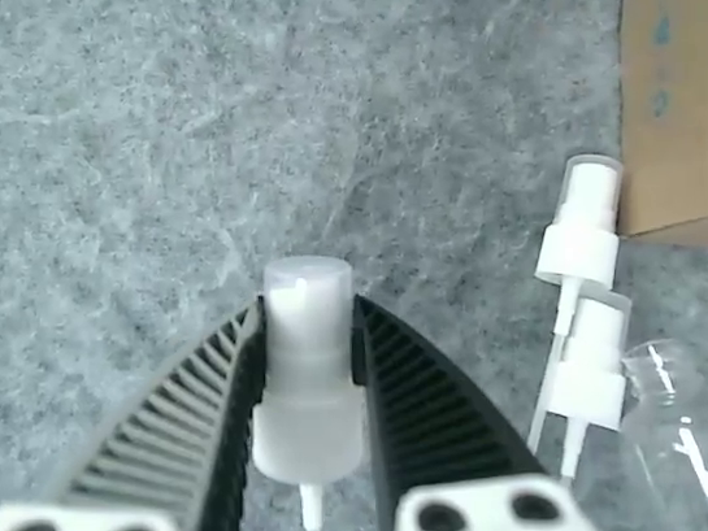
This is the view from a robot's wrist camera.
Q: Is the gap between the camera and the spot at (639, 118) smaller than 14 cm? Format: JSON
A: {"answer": false}
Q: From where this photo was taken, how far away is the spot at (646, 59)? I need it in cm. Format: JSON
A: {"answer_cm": 18.8}
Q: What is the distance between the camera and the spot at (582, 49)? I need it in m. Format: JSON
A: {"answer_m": 0.206}
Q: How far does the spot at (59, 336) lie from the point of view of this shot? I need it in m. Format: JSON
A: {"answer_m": 0.190}
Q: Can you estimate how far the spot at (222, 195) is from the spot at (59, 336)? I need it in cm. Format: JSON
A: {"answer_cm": 7.0}
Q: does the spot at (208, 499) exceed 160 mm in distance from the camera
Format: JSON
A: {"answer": false}
